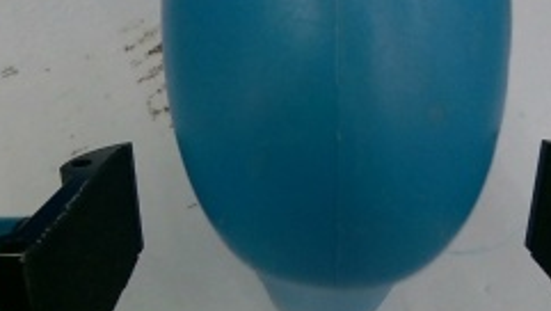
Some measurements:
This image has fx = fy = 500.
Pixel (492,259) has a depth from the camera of 209 mm.
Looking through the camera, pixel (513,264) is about 208 mm away.
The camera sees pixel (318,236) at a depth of 104 mm.
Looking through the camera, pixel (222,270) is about 216 mm away.
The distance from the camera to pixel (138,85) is 252 mm.
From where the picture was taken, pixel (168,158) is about 237 mm away.
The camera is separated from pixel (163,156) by 237 mm.
